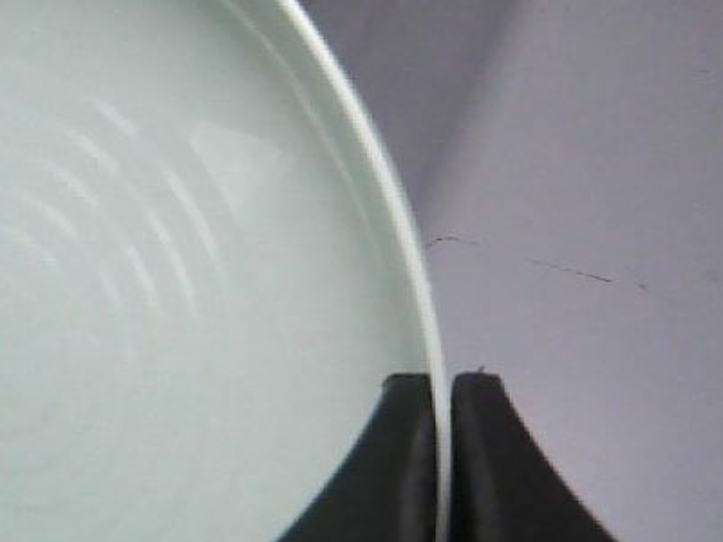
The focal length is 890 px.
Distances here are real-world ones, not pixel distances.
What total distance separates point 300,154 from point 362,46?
1.916 metres

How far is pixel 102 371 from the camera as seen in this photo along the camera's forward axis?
153 millimetres

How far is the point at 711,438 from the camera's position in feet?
4.195

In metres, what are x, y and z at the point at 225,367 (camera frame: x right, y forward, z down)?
(-0.022, 0.146, 0.015)

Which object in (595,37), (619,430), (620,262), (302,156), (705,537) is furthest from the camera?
(595,37)

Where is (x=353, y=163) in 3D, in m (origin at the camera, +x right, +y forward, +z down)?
(-0.001, 0.129, -0.016)

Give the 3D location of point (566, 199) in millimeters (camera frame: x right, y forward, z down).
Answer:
(385, 1641, -134)

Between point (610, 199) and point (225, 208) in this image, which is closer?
point (225, 208)

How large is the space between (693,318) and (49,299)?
4.661 feet

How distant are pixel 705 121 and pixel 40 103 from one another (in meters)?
1.864

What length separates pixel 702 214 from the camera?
1.619 meters

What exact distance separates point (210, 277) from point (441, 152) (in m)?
1.611

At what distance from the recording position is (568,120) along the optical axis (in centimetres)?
181.4

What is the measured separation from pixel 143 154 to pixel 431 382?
0.066 metres

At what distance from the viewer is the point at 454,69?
193.4 cm

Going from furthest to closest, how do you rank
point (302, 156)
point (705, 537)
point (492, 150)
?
1. point (492, 150)
2. point (705, 537)
3. point (302, 156)

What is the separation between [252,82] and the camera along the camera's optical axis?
0.138 m

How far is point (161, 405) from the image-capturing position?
0.150 m

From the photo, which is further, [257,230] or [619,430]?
[619,430]

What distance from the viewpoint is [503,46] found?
2.009 meters

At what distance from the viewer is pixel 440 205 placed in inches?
64.03

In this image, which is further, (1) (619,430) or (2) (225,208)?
(1) (619,430)

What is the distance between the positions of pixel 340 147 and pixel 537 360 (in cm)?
128.6
